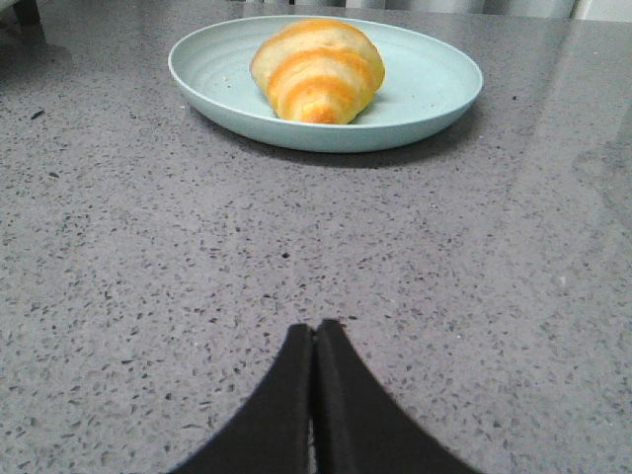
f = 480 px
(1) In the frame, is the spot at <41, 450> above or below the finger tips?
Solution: below
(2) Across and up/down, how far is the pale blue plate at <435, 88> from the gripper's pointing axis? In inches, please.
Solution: right: 3.4 inches; up: 1.6 inches
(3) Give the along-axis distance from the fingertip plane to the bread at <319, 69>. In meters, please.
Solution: 0.191 meters
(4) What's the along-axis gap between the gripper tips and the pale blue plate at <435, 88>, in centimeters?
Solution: 26.0 centimeters
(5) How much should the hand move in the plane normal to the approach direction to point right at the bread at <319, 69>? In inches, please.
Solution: right: 0.1 inches; up: 2.3 inches
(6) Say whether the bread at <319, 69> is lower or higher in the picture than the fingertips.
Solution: higher
